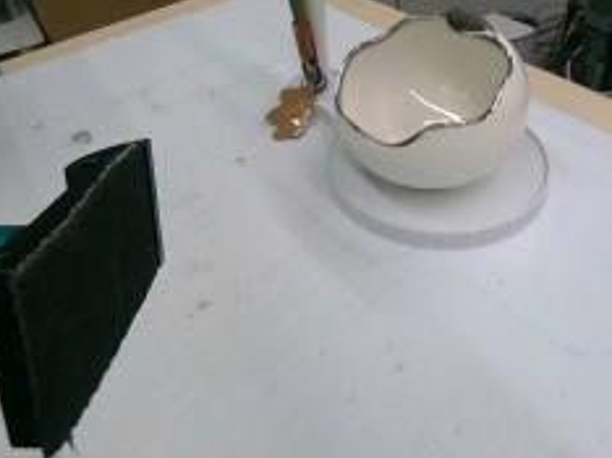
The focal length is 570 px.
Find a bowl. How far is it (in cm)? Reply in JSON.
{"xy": [432, 100], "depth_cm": 42.9}
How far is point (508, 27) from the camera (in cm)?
172.8
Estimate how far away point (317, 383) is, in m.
0.303
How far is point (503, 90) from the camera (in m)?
0.339
